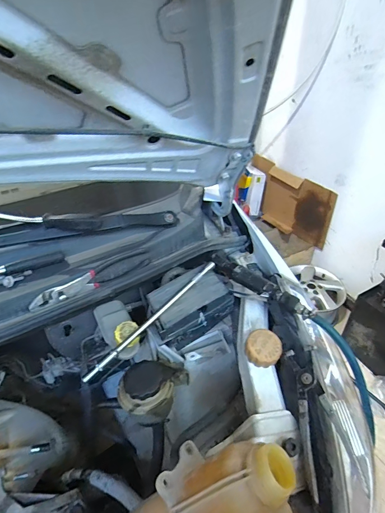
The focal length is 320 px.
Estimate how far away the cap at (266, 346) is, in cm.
54.8
